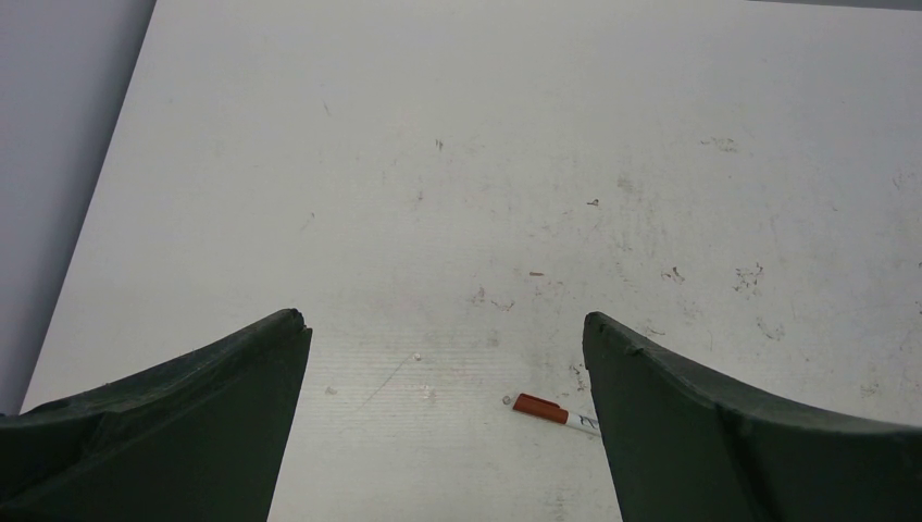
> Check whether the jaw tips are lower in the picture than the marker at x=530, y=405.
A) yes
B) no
B)
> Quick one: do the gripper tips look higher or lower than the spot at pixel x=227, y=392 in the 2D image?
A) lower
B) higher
B)
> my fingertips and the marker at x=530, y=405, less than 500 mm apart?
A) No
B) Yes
B)
